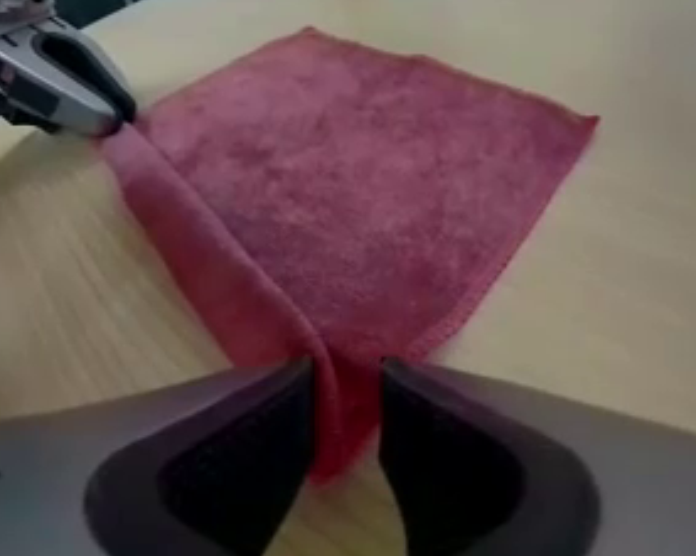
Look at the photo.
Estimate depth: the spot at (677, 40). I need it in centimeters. Roughly 22.1 centimeters.
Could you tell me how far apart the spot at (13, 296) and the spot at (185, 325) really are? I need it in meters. Roughly 0.114 meters.
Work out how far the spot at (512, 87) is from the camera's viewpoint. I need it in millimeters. Roughly 208 millimeters.
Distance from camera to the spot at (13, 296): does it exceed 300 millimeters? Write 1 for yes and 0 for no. 0
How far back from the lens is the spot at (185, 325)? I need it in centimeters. Roughly 14.6 centimeters.
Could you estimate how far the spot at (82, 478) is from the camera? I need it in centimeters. Roughly 5.0 centimeters.
